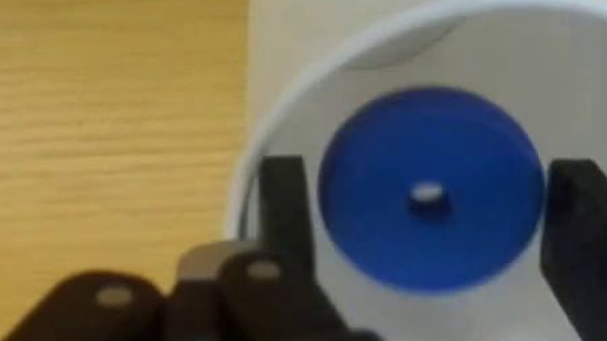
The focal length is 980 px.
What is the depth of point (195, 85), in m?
0.273
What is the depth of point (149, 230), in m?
0.298
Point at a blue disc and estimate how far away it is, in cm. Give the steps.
Pixel: (410, 141)
Endpoints: (431, 87), (431, 294)
Size in pixels = 294 - 87 = 207 px
Physical size ≈ 3.7 cm
Distance from the camera = focal length · physical size / size in pixels = 980 · 3.7 / 207 = 17.5 cm
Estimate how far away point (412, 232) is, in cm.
17.1
